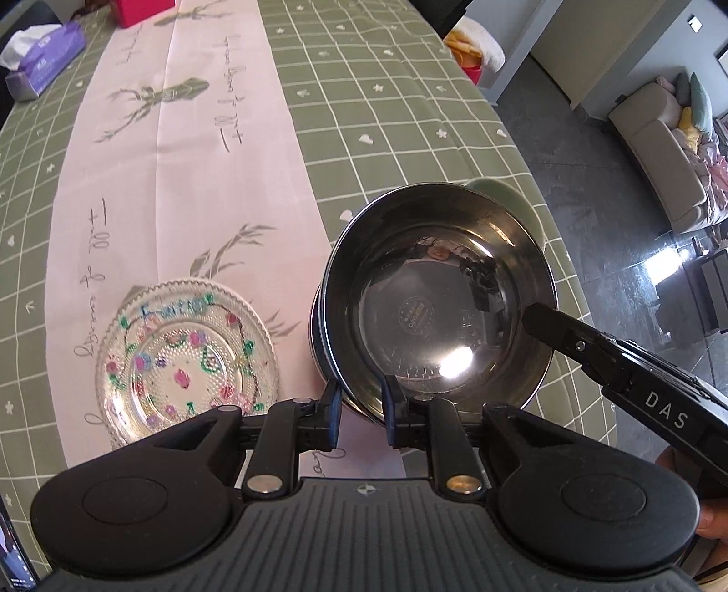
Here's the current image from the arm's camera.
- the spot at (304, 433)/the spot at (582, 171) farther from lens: The spot at (582, 171).
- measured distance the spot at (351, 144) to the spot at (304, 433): 32.5 cm.
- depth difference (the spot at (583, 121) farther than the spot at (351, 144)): 148.0 cm.
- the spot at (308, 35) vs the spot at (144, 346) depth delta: 17.8 cm.
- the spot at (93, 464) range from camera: 5.0 cm.
